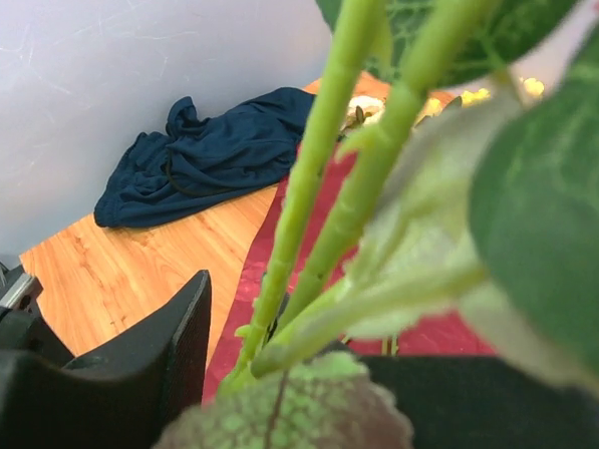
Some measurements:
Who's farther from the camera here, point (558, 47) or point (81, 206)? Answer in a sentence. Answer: That would be point (81, 206).
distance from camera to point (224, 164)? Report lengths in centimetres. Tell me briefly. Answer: 62.4 cm or so.
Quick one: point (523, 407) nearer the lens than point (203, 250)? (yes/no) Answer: Yes
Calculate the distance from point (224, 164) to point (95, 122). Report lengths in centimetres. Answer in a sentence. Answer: That's roughly 20.5 cm.
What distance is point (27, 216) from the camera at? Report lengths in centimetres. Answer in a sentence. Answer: It's 62.3 cm away.
